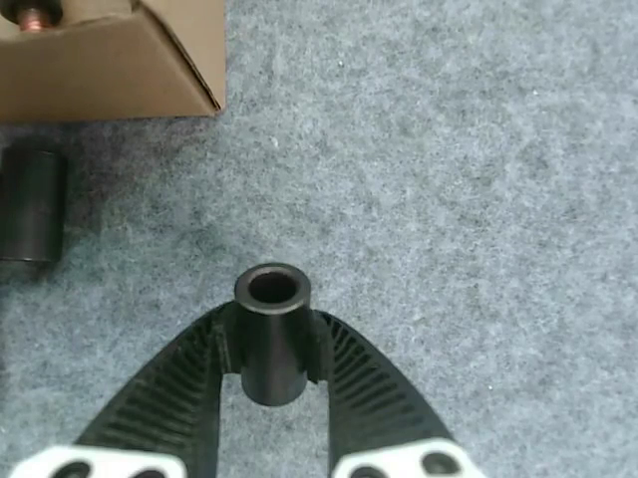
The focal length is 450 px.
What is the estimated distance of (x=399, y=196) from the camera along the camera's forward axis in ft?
0.50

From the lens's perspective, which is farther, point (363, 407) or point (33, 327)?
point (33, 327)

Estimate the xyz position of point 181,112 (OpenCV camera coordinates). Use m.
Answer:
(-0.048, -0.042, 0.148)

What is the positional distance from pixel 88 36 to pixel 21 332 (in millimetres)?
109

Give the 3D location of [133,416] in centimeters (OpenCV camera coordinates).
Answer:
(-3.7, 3.4, 8.5)

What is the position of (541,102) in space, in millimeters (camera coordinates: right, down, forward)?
(73, -47, 155)

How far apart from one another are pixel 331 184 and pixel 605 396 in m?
0.12

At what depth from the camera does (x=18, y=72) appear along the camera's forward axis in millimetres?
111

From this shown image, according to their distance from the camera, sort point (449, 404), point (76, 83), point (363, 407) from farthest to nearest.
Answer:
point (449, 404), point (76, 83), point (363, 407)

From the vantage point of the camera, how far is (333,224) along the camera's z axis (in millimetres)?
154

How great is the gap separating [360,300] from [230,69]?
91 millimetres

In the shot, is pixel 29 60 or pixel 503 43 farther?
pixel 503 43

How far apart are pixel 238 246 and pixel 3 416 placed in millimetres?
99

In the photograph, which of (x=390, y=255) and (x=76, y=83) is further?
(x=390, y=255)

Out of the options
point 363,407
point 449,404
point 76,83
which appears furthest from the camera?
point 449,404

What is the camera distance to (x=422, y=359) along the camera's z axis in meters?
0.15

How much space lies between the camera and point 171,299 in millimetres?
153

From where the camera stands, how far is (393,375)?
0.325 ft

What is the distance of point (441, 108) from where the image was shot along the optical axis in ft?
0.51

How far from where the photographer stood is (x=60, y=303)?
6.06 inches

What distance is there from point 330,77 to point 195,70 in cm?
5.5

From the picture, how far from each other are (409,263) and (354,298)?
2.2cm

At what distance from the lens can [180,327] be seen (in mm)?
153
